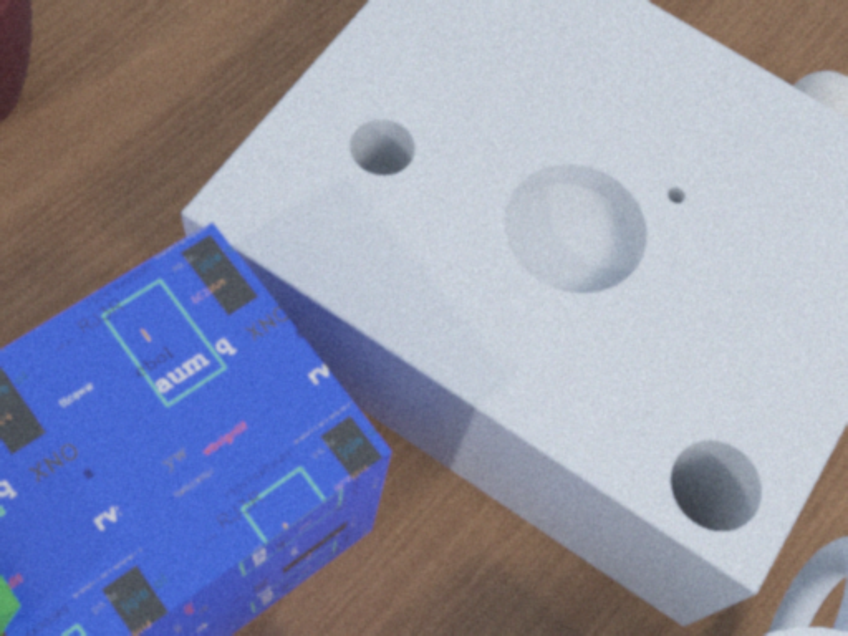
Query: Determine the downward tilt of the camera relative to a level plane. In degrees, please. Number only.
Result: 67
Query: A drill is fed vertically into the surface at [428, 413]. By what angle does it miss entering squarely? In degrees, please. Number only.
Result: 90
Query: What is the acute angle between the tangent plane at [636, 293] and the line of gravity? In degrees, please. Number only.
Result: 90
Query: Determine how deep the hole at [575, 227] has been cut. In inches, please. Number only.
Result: 0.5
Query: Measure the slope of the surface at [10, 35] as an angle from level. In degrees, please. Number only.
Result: 85
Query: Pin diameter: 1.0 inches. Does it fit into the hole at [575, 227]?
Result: yes
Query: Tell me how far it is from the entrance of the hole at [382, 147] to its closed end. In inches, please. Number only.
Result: 1.1
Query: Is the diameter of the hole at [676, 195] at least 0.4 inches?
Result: no
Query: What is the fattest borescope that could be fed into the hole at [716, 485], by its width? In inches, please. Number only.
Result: 1.0
